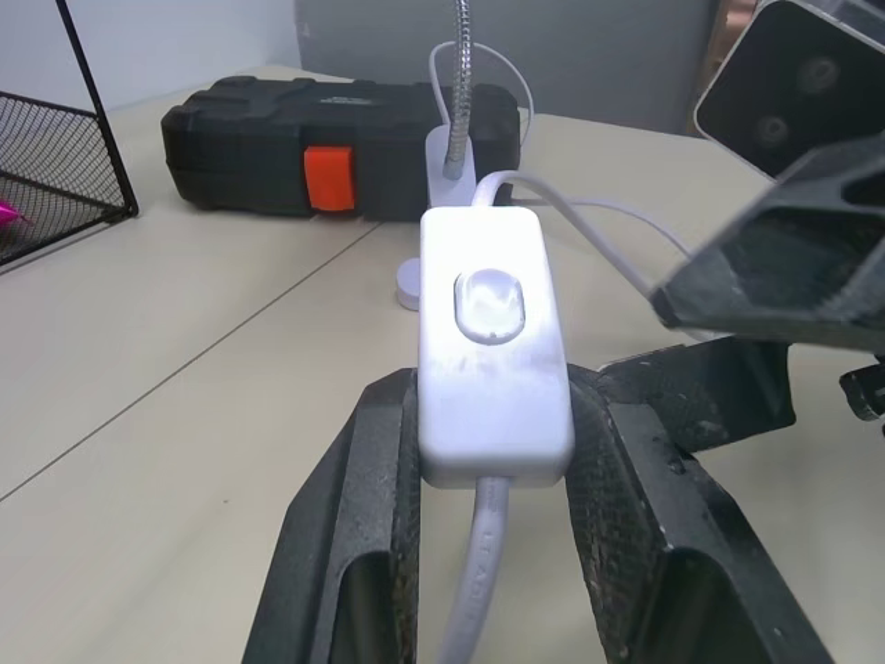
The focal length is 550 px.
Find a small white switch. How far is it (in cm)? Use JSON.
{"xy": [490, 307], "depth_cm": 8.6}
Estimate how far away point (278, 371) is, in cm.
25.6
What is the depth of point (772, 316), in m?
0.063
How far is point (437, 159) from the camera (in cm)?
31.5
